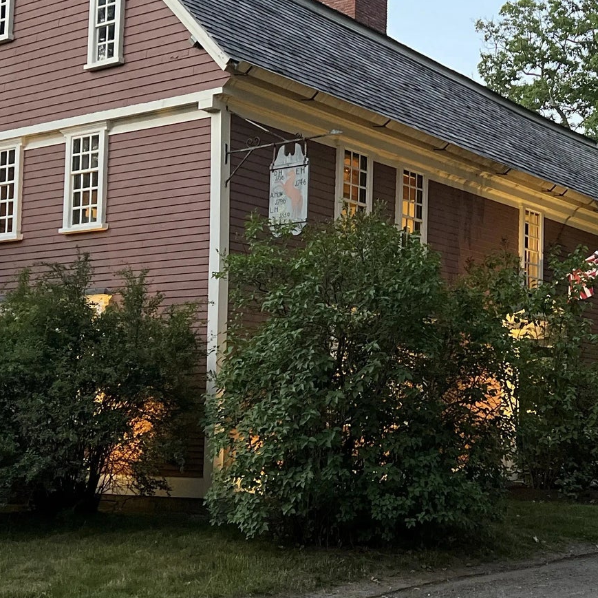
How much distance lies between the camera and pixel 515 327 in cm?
1785

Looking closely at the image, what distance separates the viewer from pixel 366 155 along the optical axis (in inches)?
648

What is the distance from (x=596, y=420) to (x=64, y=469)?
25.7 ft

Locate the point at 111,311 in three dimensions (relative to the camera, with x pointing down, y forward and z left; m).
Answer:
(0.13, 12.89, 2.11)

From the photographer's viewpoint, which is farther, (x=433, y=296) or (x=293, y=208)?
(x=293, y=208)

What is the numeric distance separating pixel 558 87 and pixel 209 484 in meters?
28.9

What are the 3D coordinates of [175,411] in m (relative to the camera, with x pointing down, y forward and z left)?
(1.26, 13.00, 1.39)

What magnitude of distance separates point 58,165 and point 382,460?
24.5ft

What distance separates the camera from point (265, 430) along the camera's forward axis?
10.7m

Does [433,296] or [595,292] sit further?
[595,292]

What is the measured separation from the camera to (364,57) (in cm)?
1877

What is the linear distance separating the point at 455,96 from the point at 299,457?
12137 millimetres

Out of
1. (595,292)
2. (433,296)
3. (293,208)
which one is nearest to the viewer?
(433,296)

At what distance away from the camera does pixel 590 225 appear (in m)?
22.3

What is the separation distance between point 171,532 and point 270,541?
1143 millimetres

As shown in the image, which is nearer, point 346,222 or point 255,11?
point 346,222

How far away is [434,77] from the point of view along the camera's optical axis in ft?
71.3

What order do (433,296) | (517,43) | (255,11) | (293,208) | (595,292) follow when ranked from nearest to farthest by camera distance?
(433,296), (293,208), (255,11), (595,292), (517,43)

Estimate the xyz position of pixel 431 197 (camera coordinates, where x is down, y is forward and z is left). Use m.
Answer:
(-1.60, 17.81, -2.10)

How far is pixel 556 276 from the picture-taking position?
56.2 ft

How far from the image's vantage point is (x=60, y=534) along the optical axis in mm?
11978

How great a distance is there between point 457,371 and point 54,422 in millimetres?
4274

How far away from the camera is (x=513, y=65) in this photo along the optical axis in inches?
1584
